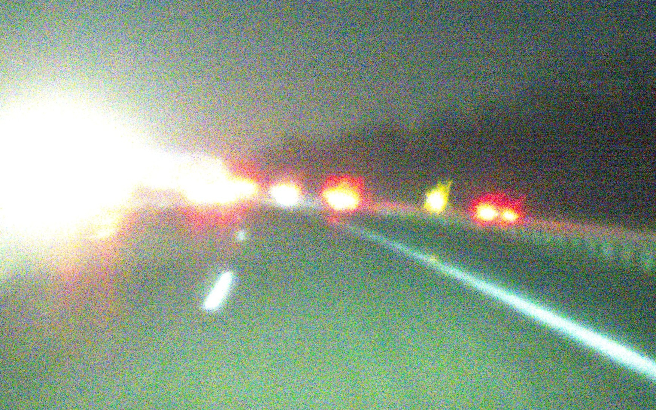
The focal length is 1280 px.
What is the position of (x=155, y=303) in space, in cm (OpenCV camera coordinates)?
(-210, 118, 1563)

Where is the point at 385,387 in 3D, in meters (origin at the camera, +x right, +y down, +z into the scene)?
(0.43, 1.34, 9.47)

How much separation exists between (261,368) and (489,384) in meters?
1.95

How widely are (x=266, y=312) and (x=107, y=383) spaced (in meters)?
5.66

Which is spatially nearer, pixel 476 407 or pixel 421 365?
pixel 476 407

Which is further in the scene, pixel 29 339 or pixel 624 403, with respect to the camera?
pixel 29 339

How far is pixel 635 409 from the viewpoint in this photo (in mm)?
8676

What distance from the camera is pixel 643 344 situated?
38.4ft

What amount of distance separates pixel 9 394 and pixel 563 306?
8078mm

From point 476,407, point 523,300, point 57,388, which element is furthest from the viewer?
point 523,300

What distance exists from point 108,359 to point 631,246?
57.6 feet

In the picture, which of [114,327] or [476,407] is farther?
[114,327]

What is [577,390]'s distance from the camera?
30.7ft

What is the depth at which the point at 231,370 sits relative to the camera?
10.3 m

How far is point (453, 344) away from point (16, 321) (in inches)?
195

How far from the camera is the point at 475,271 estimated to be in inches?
859

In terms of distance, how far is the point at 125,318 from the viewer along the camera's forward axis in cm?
1449

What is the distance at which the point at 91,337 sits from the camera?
494 inches

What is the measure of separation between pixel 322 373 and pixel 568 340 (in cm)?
308

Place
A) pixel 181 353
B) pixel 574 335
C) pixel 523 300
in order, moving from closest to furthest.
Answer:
pixel 181 353
pixel 574 335
pixel 523 300

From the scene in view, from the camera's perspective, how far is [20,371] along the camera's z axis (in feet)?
34.3

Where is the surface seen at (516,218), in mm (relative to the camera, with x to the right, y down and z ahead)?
(9644, 692, 65491)

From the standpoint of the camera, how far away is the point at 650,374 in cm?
1039
